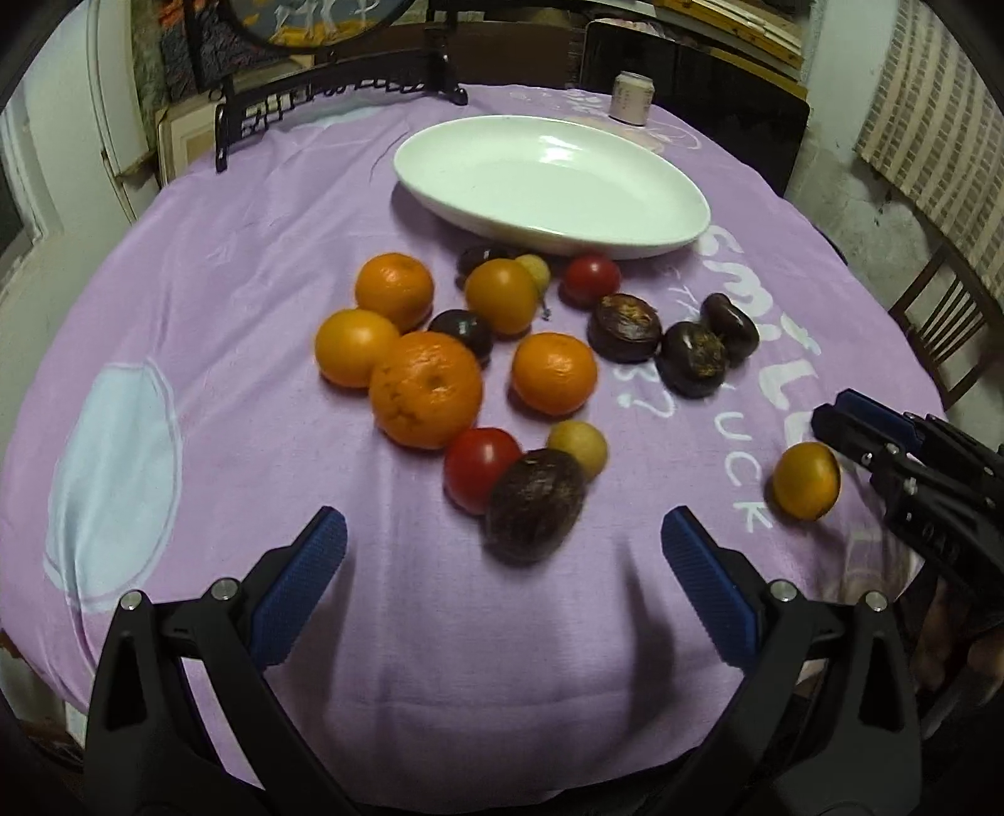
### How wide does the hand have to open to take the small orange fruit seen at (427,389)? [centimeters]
~4.2 cm.

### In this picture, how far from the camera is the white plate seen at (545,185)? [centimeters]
~28.7 cm.

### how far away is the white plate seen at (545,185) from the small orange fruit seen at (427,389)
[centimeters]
~24.1 cm.

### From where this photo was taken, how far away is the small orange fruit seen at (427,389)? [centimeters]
~13.4 cm.

